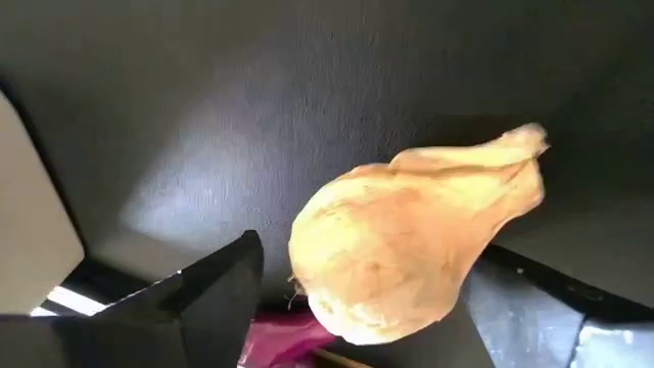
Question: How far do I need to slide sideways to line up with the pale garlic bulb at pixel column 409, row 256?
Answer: right by 0.9 centimeters

